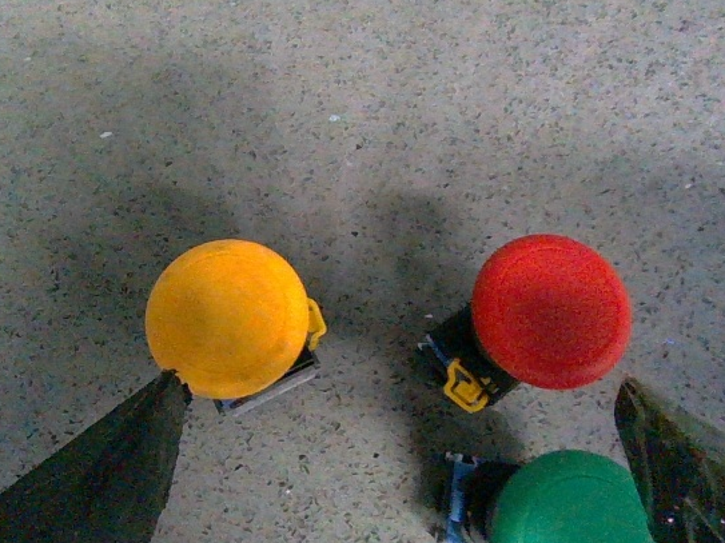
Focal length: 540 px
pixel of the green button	(574, 523)
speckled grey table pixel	(361, 114)
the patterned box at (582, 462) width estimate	Can't see any patterned box.
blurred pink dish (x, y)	Blurred pink dish not found.
